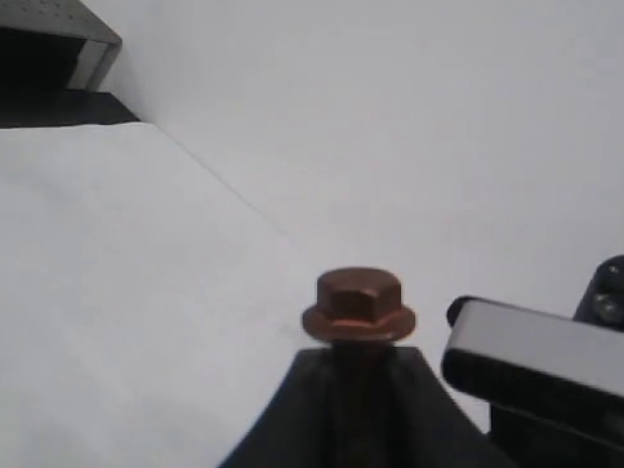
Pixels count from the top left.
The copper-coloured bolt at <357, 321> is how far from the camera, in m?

about 0.105 meters

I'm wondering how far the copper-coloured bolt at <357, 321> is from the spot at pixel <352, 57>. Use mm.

about 594 millimeters

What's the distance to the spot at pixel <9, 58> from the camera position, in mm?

about 665 millimeters

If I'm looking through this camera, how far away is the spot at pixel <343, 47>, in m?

about 0.664 meters

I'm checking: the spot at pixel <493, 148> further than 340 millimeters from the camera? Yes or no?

yes

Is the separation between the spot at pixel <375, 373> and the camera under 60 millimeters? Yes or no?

no

